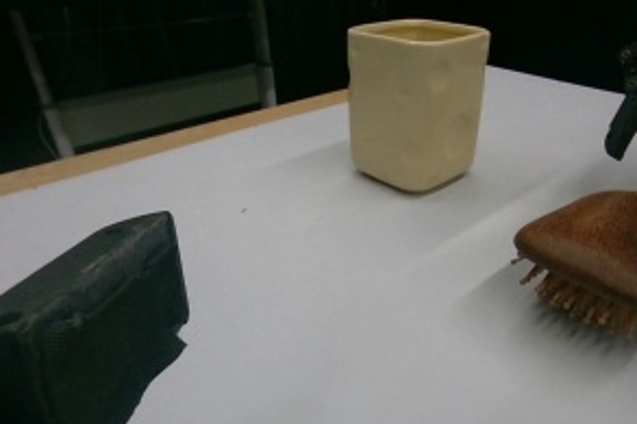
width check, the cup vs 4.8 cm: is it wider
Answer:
Yes.
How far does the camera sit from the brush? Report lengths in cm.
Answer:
22.8 cm.
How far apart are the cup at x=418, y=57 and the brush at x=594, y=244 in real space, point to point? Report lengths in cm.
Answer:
15.9 cm.
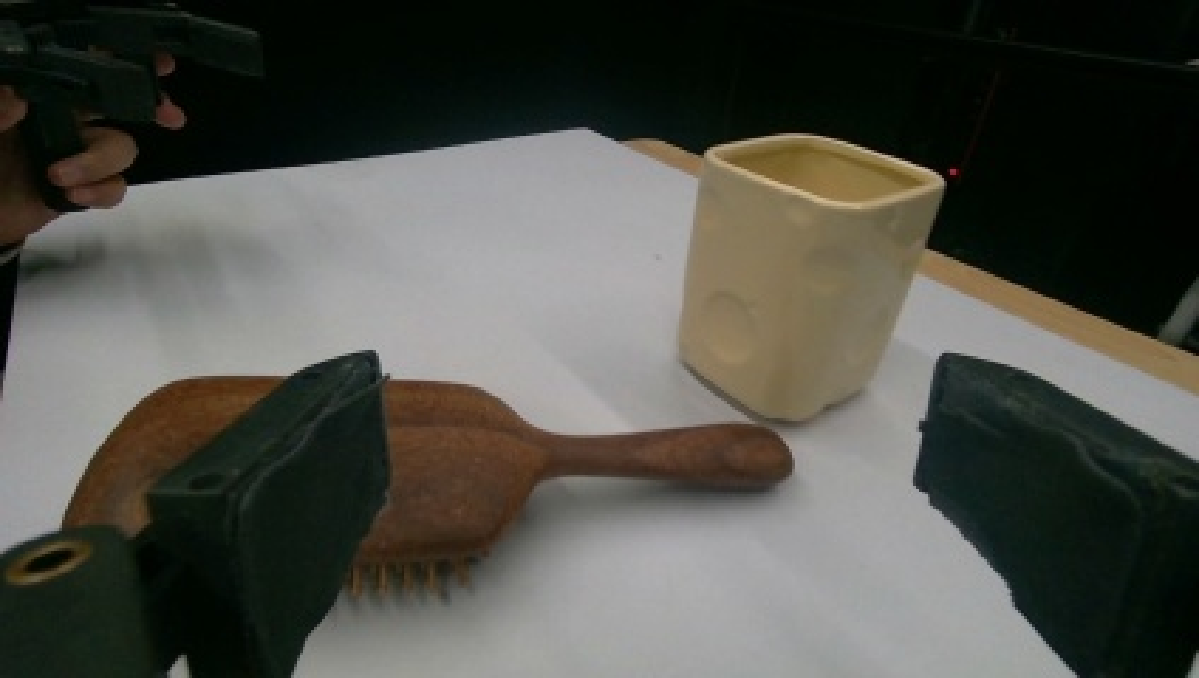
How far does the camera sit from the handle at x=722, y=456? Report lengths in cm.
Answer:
23.0 cm.
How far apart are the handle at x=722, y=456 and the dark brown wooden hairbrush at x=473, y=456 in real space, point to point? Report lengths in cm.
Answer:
9.2 cm.
